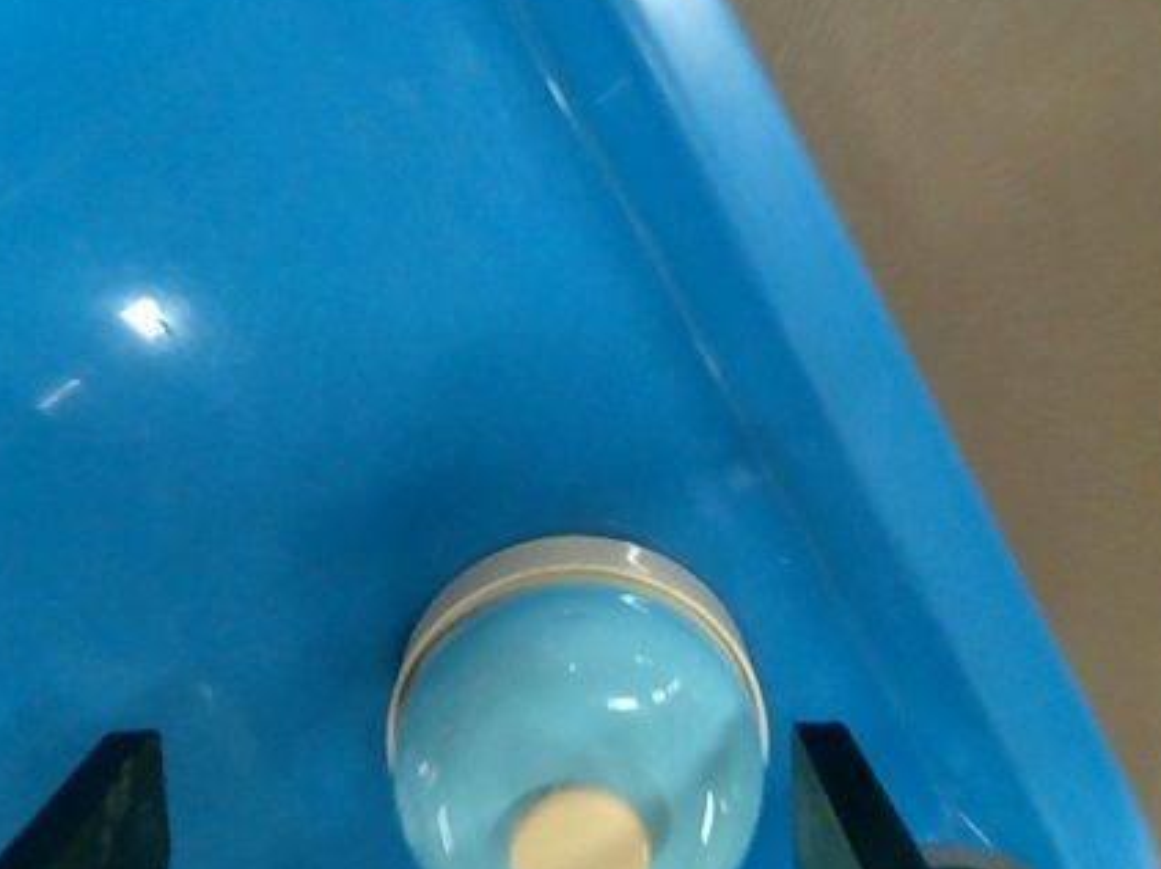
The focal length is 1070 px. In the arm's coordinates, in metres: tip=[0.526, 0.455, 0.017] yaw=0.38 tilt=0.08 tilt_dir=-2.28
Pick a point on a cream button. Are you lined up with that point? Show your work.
Cream button: pixel (581, 848)
Spot straight below the gripper: (478, 746)
Error right in the picture ≈ 0.016 m
Error up in the picture ≈ -0.008 m
Picture right, in the arm's axes = (cos(yaw), sin(yaw)) = (cos(0.38), sin(0.38)) = (0.929, 0.371)
Picture up, in the arm's axes = (-sin(yaw), cos(yaw)) = (-0.371, 0.929)
Move = error right × picture right + error up × picture up = 0.016 × (0.929, 0.371) + (-0.008) × (-0.371, 0.929) = (0.018, -0.001) m
Target = tip + move = (0.526, 0.455) + (0.018, -0.001) = (0.544, 0.454) m
Distance to move = √(0.018² + (-0.001)²) = 0.018 m
Lined up (within 0.02 m)? 0.018 < 0.02, so yes
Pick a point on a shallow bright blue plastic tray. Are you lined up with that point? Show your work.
Shallow bright blue plastic tray: pixel (295, 26)
Spot straight below the gripper: (478, 746)
Error right in the picture ≈ -0.029 m
Error up in the picture ≈ 0.111 m
Picture right, in the arm's axes = (cos(yaw), sin(yaw)) = (cos(0.38), sin(0.38)) = (0.929, 0.371)
Picture up, in the arm's axes = (-sin(yaw), cos(yaw)) = (-0.371, 0.929)
Move = error right × picture right + error up × picture up = -0.029 × (0.929, 0.371) + 0.111 × (-0.371, 0.929) = (-0.068, 0.092) m
Target = tip + move = (0.526, 0.455) + (-0.068, 0.092) = (0.458, 0.547) m
Distance to move = √((-0.068)² + 0.092²) = 0.114 m
Lined up (within 0.02 m)? 0.114 ≥ 0.02, so no
